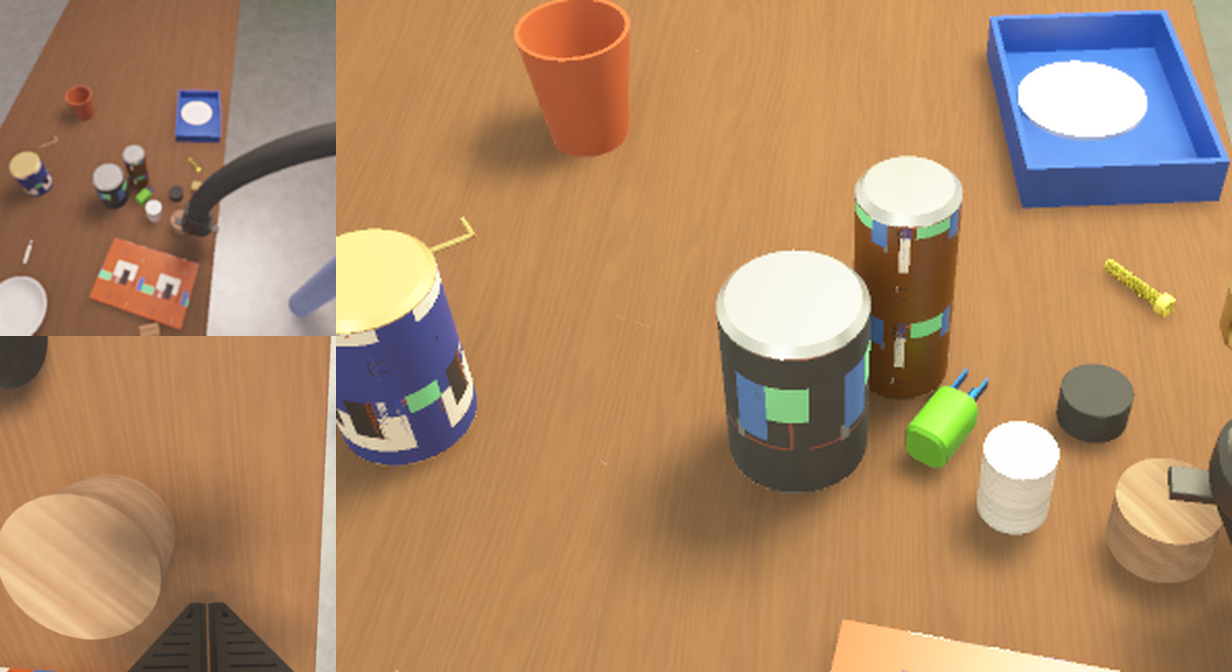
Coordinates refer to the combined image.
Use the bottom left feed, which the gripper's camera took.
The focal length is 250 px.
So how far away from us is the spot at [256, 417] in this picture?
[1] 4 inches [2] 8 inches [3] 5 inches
1
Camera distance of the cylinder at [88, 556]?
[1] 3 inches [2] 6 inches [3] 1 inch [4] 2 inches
1
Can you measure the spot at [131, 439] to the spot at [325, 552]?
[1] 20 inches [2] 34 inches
2
